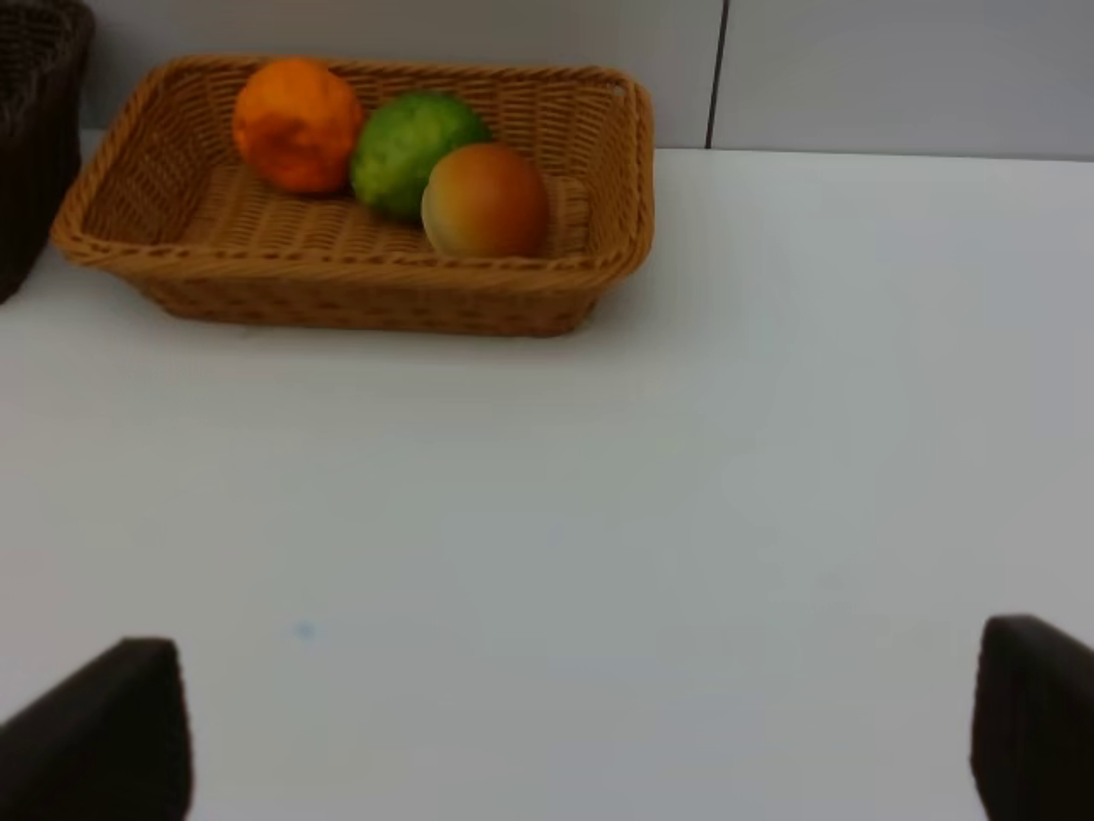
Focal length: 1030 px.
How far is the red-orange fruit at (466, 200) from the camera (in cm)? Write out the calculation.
Physical size ≈ 6.7 cm
Opposite edges: (423, 200), (547, 200)
Size in the image = 547 - 423 = 124 px
Distance = focal length · physical size / size in the image = 1030 · 6.7 / 124 = 55.7 cm
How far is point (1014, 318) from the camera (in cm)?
56.8
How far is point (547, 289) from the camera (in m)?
0.494
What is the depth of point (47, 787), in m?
0.091
